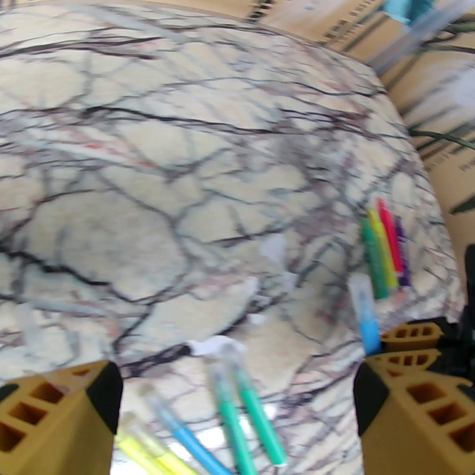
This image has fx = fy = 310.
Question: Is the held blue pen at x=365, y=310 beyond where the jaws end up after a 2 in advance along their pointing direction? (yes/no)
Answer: yes

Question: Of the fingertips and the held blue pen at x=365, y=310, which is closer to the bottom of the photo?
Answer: the fingertips

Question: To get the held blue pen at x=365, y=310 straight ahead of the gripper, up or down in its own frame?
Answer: down

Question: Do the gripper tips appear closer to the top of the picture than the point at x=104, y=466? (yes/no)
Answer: yes

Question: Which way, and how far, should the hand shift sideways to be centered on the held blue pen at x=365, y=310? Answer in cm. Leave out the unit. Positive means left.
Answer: -10.2

